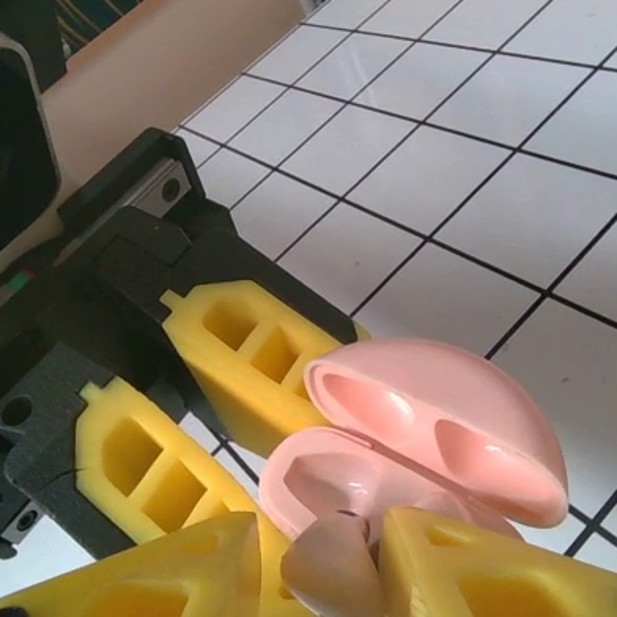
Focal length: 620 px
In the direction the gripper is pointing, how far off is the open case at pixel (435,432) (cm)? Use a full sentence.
Looking down the gripper's axis, the fingertips are behind the open case at pixel (435,432) by 1.5 cm.

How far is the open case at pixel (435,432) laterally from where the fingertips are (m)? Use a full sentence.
The off-center distance of the open case at pixel (435,432) from the gripper centerline is 0.019 m to the right.

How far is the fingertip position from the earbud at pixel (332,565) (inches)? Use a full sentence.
The distance from the fingertips to the earbud at pixel (332,565) is 0.2 in.

